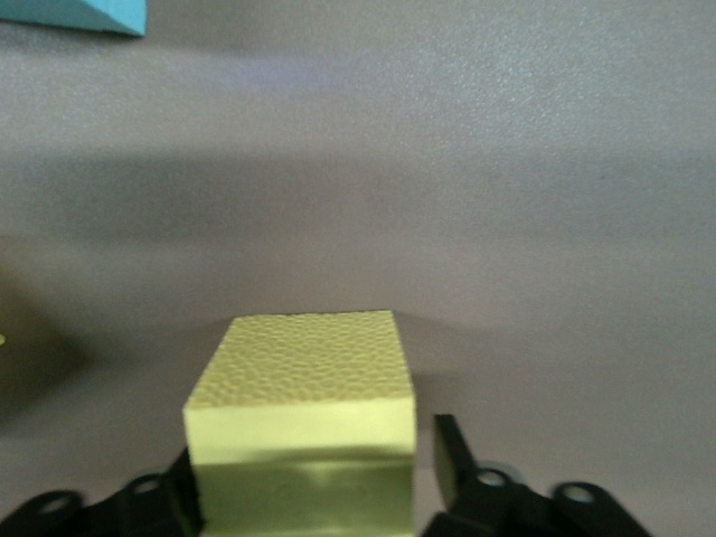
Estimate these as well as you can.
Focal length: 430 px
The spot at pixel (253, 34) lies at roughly 0.137 meters from the camera.
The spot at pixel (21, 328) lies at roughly 0.161 meters from the camera.
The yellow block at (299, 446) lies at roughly 0.111 meters from the camera.
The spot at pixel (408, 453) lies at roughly 0.111 meters from the camera.
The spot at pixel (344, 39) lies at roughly 0.139 meters from the camera.
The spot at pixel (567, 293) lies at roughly 0.168 meters from the camera.
